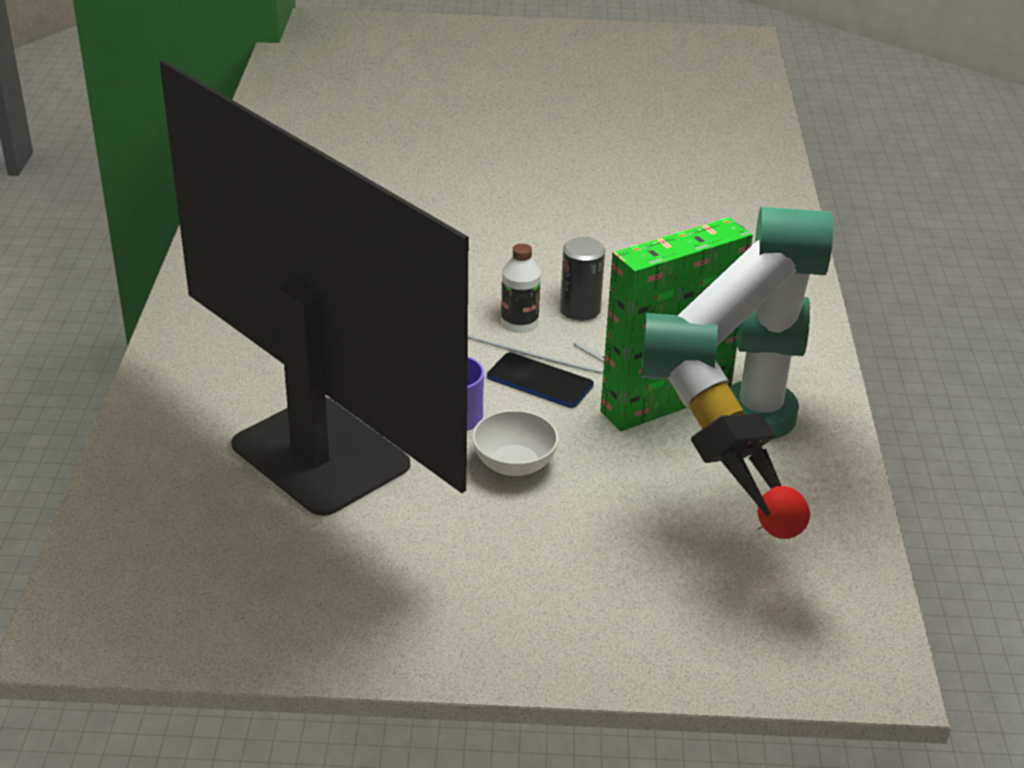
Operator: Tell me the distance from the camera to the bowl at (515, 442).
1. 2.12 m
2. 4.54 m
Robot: 1
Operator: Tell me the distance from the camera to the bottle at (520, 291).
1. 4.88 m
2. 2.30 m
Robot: 2
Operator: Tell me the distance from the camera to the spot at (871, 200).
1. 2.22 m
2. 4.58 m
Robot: 2
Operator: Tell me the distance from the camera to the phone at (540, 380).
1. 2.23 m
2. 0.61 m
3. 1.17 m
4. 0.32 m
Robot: 1
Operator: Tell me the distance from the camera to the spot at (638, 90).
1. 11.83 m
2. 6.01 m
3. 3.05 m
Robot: 3
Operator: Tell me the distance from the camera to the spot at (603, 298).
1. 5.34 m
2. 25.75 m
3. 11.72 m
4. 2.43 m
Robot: 4
